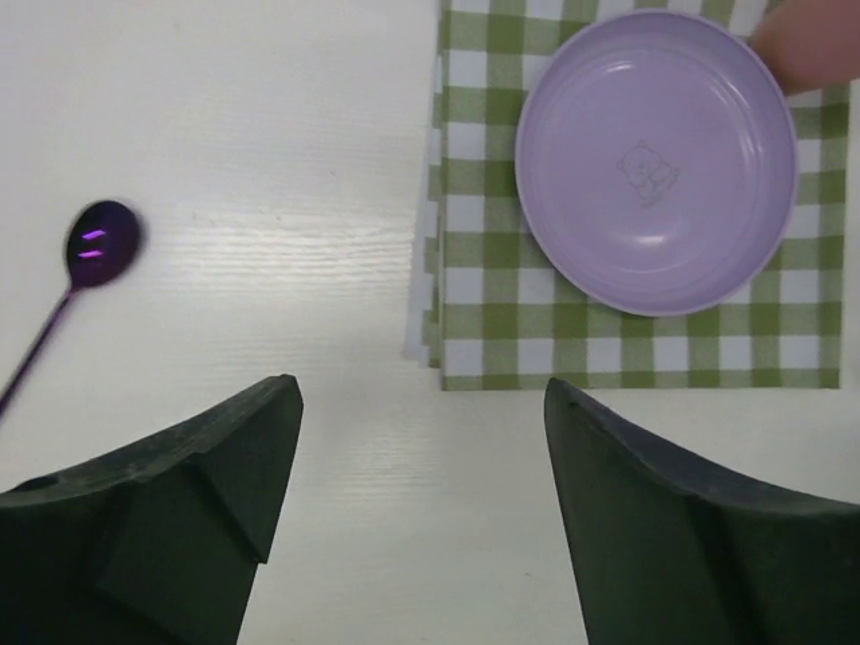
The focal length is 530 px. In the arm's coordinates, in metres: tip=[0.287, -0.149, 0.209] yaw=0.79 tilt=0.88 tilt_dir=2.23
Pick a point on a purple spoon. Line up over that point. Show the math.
Purple spoon: at (105, 235)
Spot straight below the gripper: (386, 345)
Error right in the picture ≈ -0.164 m
Error up in the picture ≈ 0.065 m
Picture right, in the arm's axes = (cos(yaw), sin(yaw)) = (cos(0.79), sin(0.79)) = (0.704, 0.710)
Picture up, in the arm's axes = (-sin(yaw), cos(yaw)) = (-0.710, 0.704)
Move = error right × picture right + error up × picture up = -0.164 × (0.704, 0.710) + 0.065 × (-0.710, 0.704) = (-0.162, -0.071) m
Target = tip + move = (0.287, -0.149) + (-0.162, -0.071) = (0.125, -0.220) m
Distance to move = √((-0.162)² + (-0.071)²) = 0.177 m
Already lined up (within 0.02 m)? 0.177 ≥ 0.02, so no
